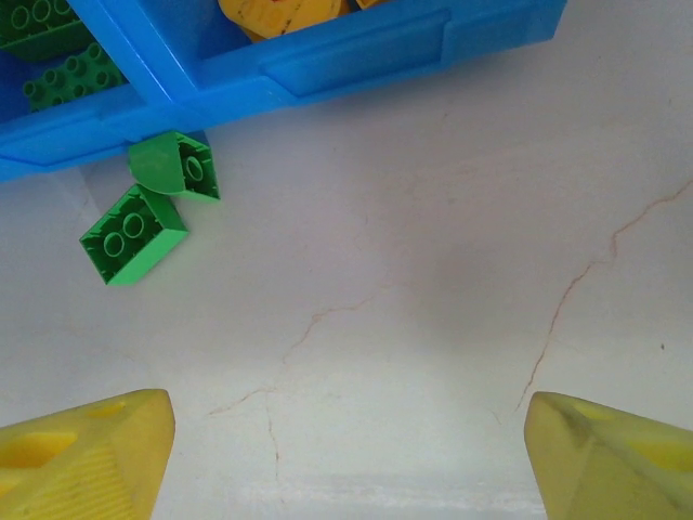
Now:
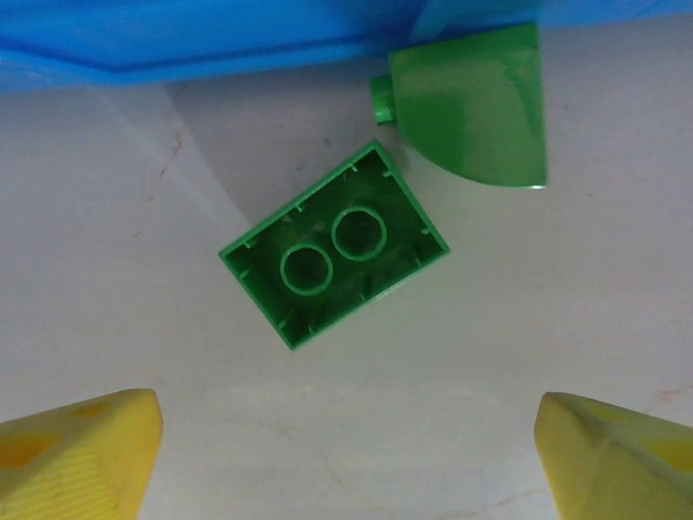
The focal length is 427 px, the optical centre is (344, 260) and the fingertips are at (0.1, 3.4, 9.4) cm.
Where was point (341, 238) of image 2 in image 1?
[127, 229]
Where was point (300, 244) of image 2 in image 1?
[112, 232]
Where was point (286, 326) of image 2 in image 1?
[106, 272]
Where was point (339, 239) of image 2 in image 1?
[126, 229]
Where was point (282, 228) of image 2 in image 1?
[110, 228]
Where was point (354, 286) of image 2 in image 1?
[131, 249]
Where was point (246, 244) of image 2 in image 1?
[90, 234]
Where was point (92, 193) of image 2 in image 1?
[48, 228]
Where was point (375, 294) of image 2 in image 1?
[138, 252]
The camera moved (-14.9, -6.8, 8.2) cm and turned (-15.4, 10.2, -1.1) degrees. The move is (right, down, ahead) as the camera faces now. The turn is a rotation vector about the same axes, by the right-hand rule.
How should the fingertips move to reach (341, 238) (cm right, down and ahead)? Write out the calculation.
Same point in image 1: (127, 229)
Lens distortion: small
Without the rotation = (127, 229) rotated by (15.4, -10.2, 1.1) degrees = (3, 90)
Disparity in x = 3 - 341 = -338 px
Pixels from centre = 3 - 344 = -341 px
Depth = (focal length * move right - pixels from centre * move ahead) / disparity = (427 * (-14.9) - (-341) * 8.2) / (-338) = (-6362.3 - (-2796.2)) / (-338) = -3566.1 / (-338) = 10.6 cm
Right of the camera = (x - centre x) * depth / focal length = (341 - 344) * 10.6 / 427 = -0.1 cm
Down from the camera = (y - centre y) * depth / focal length = (238 - 260) * 10.6 / 427 = -0.5 cm
From the fingertips = (right, down, depth) - fingertips = (-0.1, -0.5, 10.6) - (0.1, 3.4, 9.4) = (-0.2, -3.9, 1.2) cm
Between the fingers? no
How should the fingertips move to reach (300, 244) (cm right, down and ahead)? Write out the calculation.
Same point in image 1: (112, 232)
Lens distortion: small
Without the rotation = (112, 232) rotated by (15.4, -10.2, 1.1) degrees = (-16, 93)
Disparity in x = -16 - 300 = -316 px
Pixels from centre = -16 - 344 = -360 px
Depth = (focal length * move right - pixels from centre * move ahead) / disparity = (427 * (-14.9) - (-360) * 8.2) / (-316) = (-6362.3 - (-2952)) / (-316) = -3410.3 / (-316) = 10.8 cm
Right of the camera = (x - centre x) * depth / focal length = (300 - 344) * 10.8 / 427 = -1.1 cm
Down from the camera = (y - centre y) * depth / focal length = (244 - 260) * 10.8 / 427 = -0.4 cm
From the fingertips = (right, down, depth) - fingertips = (-1.1, -0.4, 10.8) - (0.1, 3.4, 9.4) = (-1.2, -3.8, 1.4) cm
Between the fingers? no
